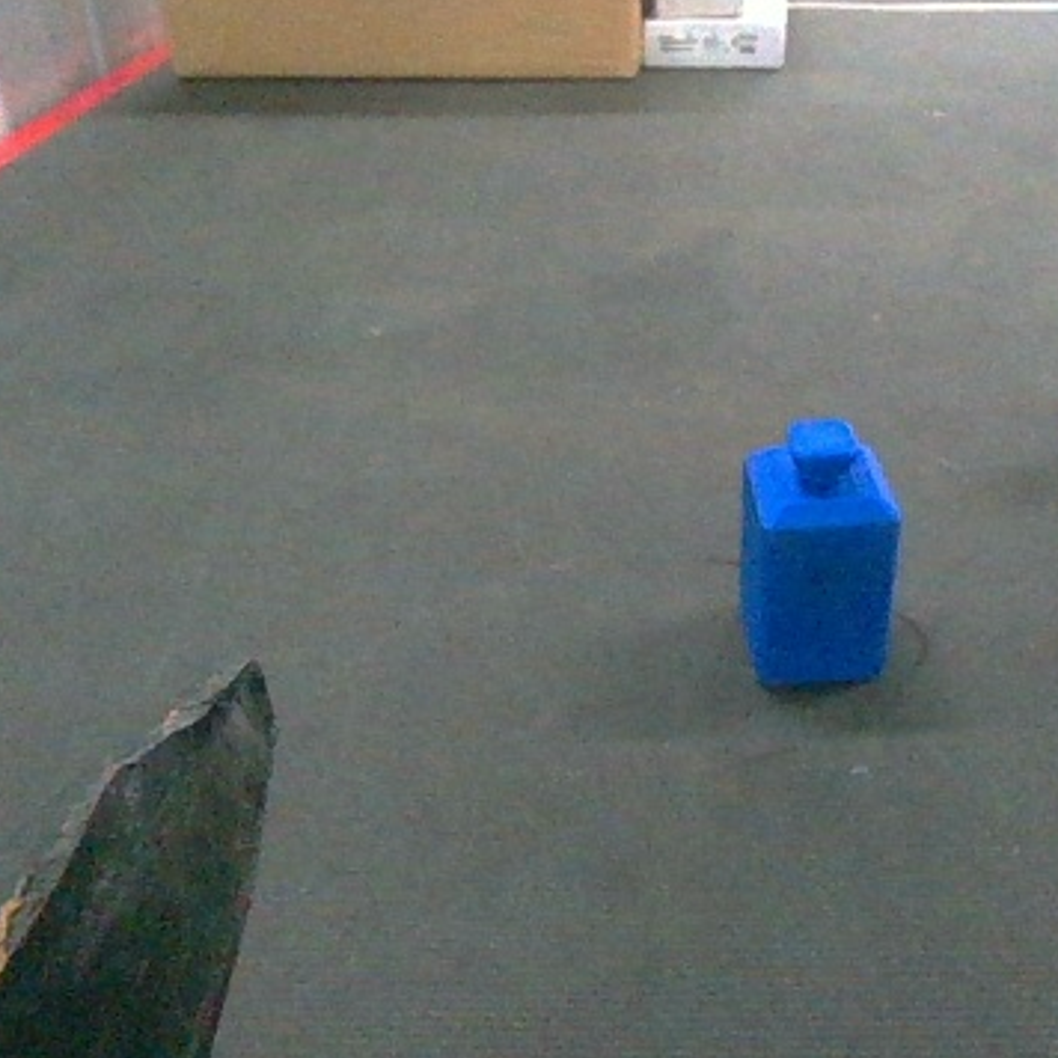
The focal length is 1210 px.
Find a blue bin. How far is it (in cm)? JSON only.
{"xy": [815, 503], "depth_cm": 39.3}
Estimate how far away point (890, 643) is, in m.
0.44
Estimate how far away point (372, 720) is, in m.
0.41
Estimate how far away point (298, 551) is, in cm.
50.1
